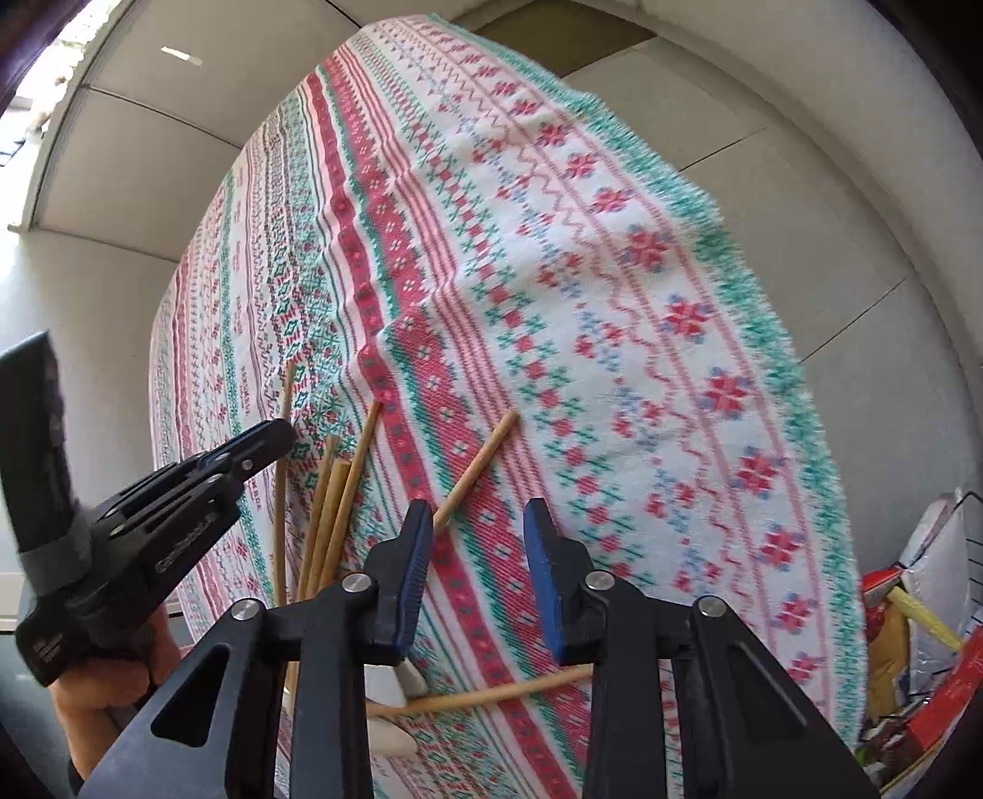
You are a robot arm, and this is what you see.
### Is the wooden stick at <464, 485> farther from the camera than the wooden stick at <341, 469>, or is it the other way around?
the wooden stick at <341, 469>

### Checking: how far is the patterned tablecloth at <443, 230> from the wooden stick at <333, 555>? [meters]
roughly 0.174 meters

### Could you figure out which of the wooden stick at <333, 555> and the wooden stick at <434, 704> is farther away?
the wooden stick at <333, 555>

